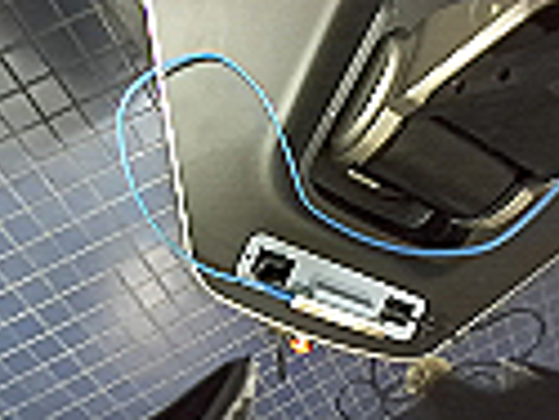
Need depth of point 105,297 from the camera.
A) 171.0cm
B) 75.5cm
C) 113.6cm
B)
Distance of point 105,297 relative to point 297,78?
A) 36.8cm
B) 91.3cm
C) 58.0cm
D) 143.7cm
C)
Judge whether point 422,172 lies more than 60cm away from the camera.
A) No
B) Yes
A)
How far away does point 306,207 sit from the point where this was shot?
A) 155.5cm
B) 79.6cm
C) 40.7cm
C)
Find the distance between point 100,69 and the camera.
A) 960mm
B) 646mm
B)
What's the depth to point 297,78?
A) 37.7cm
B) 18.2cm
A)
